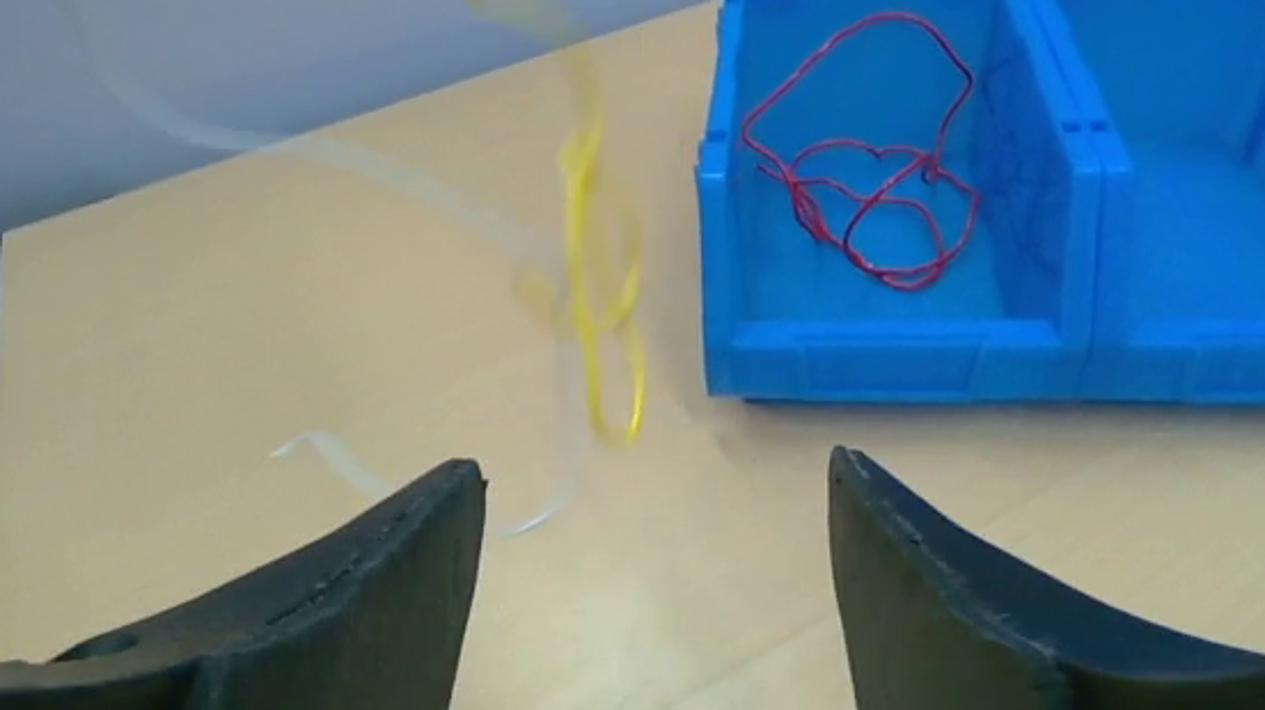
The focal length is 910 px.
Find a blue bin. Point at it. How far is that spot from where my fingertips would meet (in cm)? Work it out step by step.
Where the fingertips would meet: at (653, 474), depth ≈ 14.9 cm
Blue bin: at (910, 356), depth ≈ 36.0 cm
Ahead = object depth - fingertip depth = 36.0 - 14.9 = 21.1 cm
Right of the fingertips ≈ 9.5 cm
Down from the fingertips ≈ -2.0 cm
Total distance = sqrt(ahead^2 + right^2 + down^2) = sqrt(21.1^2 + 9.5^2 + (-2.0)^2) = 23.2 cm
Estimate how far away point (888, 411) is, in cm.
40.3
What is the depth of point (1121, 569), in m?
0.337
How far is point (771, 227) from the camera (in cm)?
49.7
